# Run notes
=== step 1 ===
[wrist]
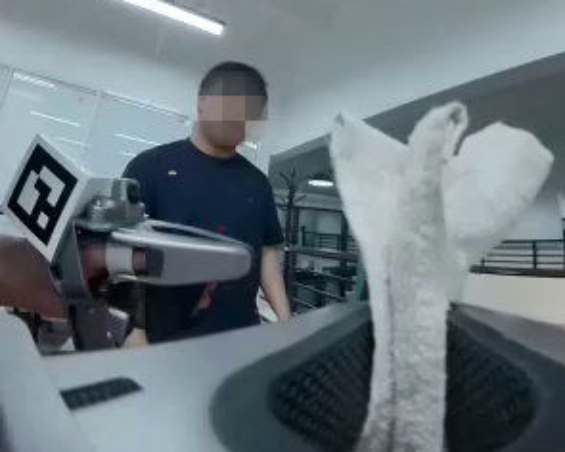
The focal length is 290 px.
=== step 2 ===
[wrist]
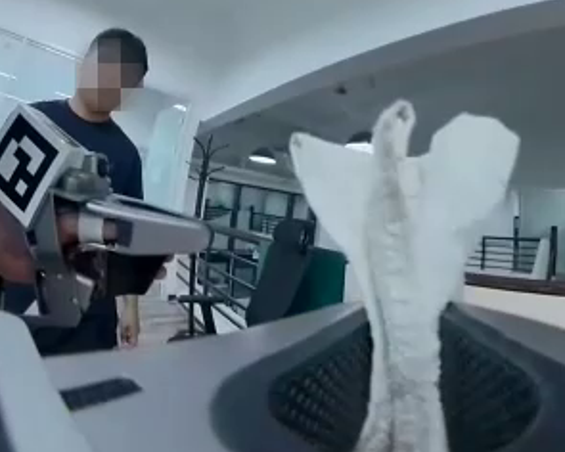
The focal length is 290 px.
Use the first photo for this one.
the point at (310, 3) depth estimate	2.8 metres
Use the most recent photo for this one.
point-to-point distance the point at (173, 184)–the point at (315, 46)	2.5 metres
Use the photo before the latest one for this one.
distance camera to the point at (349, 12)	2.7 metres
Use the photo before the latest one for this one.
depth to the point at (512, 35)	1.0 metres
